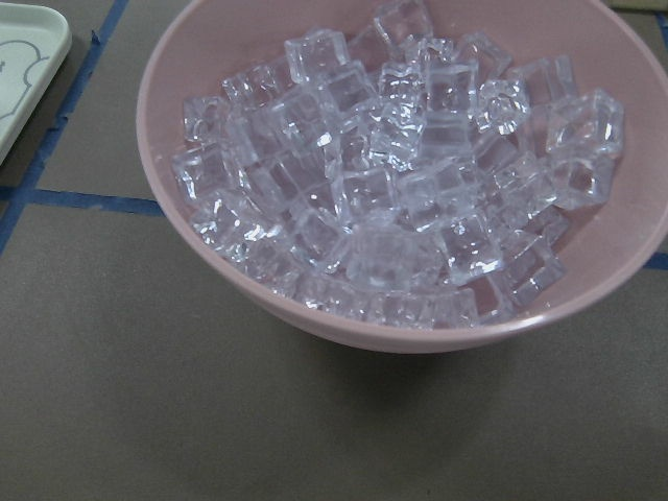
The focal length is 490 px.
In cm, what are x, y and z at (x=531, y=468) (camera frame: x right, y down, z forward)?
(8.6, 9.4, 21.2)

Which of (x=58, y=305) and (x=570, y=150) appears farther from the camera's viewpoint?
(x=58, y=305)

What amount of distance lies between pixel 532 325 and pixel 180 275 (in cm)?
17.9

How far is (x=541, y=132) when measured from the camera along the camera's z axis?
8.88 inches

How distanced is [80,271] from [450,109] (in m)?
0.204

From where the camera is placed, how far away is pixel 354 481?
209 mm

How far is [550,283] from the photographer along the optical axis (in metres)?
0.187

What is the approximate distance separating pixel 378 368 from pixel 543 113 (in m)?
0.143

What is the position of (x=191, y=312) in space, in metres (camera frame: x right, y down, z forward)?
(-0.072, 0.030, 0.244)

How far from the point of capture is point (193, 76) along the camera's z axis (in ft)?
0.687

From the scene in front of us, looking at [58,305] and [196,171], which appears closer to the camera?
[196,171]

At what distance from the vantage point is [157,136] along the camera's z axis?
0.179 metres

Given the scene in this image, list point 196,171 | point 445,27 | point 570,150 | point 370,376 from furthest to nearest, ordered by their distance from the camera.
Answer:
point 445,27
point 370,376
point 570,150
point 196,171

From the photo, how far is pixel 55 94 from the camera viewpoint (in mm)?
312

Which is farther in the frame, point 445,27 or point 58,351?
point 445,27

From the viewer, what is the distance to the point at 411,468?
0.694 ft

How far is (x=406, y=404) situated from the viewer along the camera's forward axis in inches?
8.83

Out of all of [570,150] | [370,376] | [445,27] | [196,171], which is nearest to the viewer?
[196,171]

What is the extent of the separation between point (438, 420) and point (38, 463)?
177 mm

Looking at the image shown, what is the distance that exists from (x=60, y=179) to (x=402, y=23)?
0.691 ft

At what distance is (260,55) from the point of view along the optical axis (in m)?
0.239

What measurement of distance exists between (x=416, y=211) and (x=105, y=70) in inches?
9.71

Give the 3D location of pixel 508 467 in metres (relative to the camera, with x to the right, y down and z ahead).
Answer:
(0.076, 0.094, 0.213)
